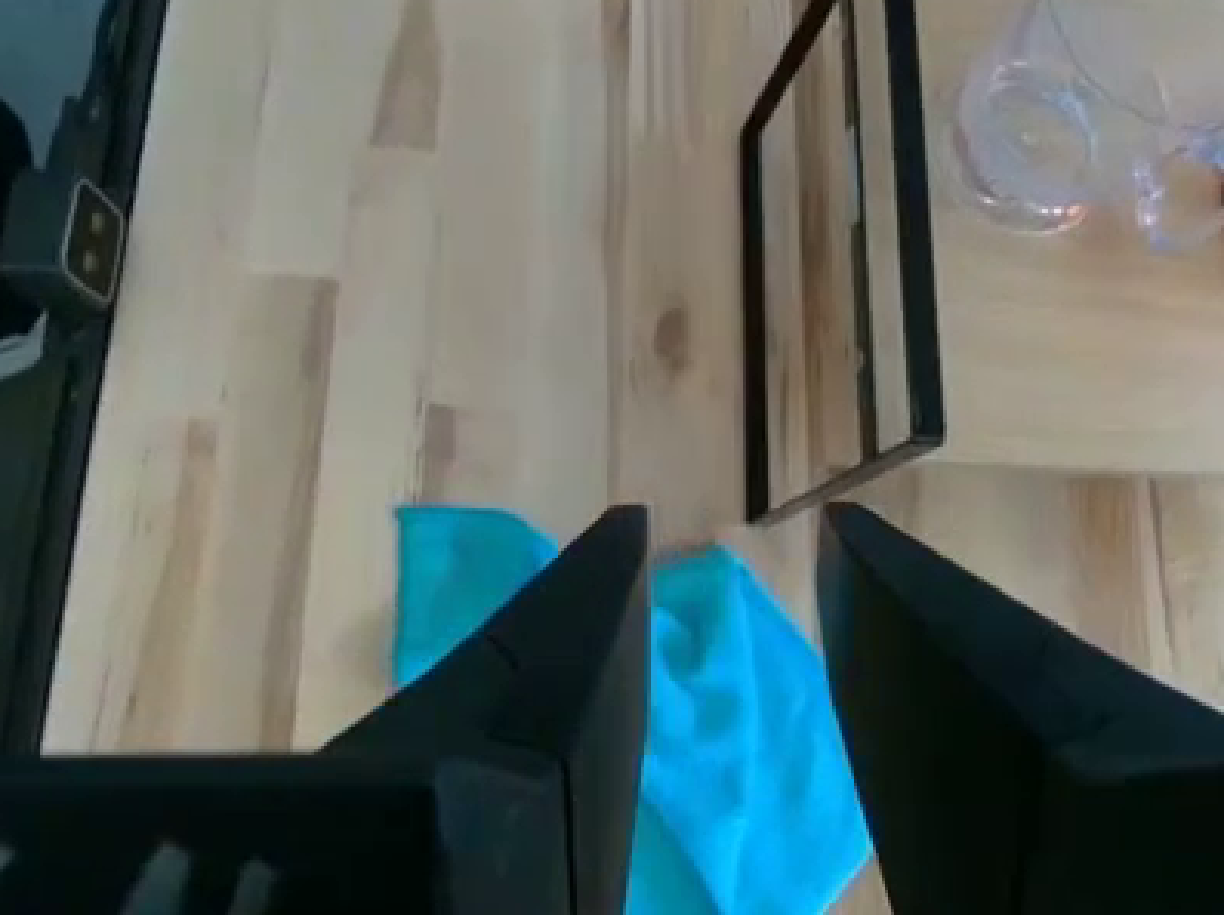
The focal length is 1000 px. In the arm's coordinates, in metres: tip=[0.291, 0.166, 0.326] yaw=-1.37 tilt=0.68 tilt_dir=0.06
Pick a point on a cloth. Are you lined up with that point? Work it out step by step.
Cloth: pixel (750, 845)
Going straight down, the gripper lands at: (587, 658)
Gap right in the image ≈ 0.068 m
Gap up in the image ≈ -0.075 m
Image right, in the arm's axes = (cos(yaw), sin(yaw)) = (cos(-1.37), sin(-1.37)) = (0.199, -0.980)
Image up, in the arm's axes = (-sin(yaw), cos(yaw)) = (0.980, 0.199)
Move = gap right * image right + gap up * image up = 0.068 * (0.199, -0.980) + (-0.075) * (0.980, 0.199) = (-0.060, -0.082) m
New position = tip + move = (0.291, 0.166) + (-0.060, -0.082) = (0.231, 0.084) m
Length of the move = sqrt((-0.060)^2 + (-0.082)^2) = 0.102 m
Lined up (within 0.02 m)? 0.102 >= 0.02, so no
